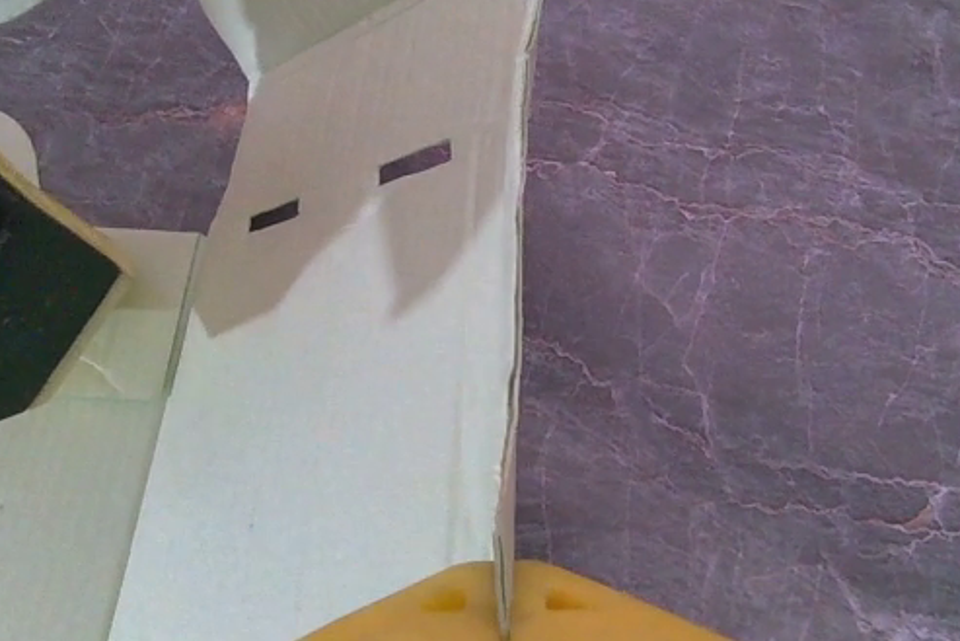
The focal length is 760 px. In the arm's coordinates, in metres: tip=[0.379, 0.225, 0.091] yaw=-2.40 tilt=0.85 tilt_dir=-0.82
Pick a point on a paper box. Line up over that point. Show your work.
Paper box: pixel (94, 556)
Where the gripper would land: (513, 610)
Error right in the image ≈ -0.090 m
Error up in the image ≈ 0.011 m
Image right, in the arm's axes = (cos(yaw), sin(yaw)) = (cos(-2.40), sin(-2.40)) = (-0.737, -0.675)
Image up, in the arm's axes = (-sin(yaw), cos(yaw)) = (0.675, -0.737)
Move = error right × image right + error up × image up = -0.090 × (-0.737, -0.675) + 0.011 × (0.675, -0.737) = (0.074, 0.053) m
Goal = tip + move = (0.379, 0.225) + (0.074, 0.053) = (0.453, 0.278) m
Length of the move = √(0.074² + 0.053²) = 0.091 m
Lined up already (within 0.02 m)? 0.091 ≥ 0.02, so no
